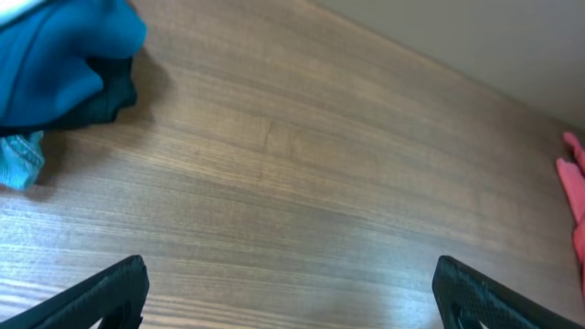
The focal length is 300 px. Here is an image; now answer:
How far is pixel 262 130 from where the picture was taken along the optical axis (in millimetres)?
376

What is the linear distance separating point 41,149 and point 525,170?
0.770 m

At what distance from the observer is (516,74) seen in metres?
0.632

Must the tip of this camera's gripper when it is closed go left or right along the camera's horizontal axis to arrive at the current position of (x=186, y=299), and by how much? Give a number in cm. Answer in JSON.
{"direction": "left", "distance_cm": 9.5}

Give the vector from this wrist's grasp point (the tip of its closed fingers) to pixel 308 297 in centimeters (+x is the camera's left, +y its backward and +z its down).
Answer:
(-1.8, -21.7, 10.5)

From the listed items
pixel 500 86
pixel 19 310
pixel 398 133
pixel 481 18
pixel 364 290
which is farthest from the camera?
pixel 500 86

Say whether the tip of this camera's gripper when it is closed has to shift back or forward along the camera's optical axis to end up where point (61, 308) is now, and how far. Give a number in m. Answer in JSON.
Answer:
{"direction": "back", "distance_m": 0.033}

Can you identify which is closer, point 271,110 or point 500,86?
point 271,110

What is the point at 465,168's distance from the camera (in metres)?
0.513

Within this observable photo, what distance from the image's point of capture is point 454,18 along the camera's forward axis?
1.749 ft

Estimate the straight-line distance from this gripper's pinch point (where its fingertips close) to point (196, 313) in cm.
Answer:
21.5

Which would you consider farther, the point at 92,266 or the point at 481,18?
the point at 481,18

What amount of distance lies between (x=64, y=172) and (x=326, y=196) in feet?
0.902

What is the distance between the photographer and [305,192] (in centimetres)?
36.3

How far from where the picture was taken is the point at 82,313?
6.7cm

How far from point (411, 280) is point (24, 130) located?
1.392 feet

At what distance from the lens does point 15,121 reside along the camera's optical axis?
0.207 metres

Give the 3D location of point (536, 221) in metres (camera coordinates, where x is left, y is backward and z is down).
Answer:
(-0.443, -0.534, 0.102)

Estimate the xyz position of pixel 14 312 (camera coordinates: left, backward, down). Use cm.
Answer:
(20.7, -21.9, 10.9)

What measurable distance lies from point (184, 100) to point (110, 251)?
0.590 feet

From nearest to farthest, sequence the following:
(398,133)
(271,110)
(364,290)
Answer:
(364,290)
(271,110)
(398,133)

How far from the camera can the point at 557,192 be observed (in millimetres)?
605

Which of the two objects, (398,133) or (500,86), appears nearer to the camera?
(398,133)

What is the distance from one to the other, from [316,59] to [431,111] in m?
0.238

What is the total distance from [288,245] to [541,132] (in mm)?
710

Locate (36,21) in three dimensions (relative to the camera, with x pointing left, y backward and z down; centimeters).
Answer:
(17.9, -20.5, -10.0)

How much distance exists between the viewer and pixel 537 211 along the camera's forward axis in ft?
1.800
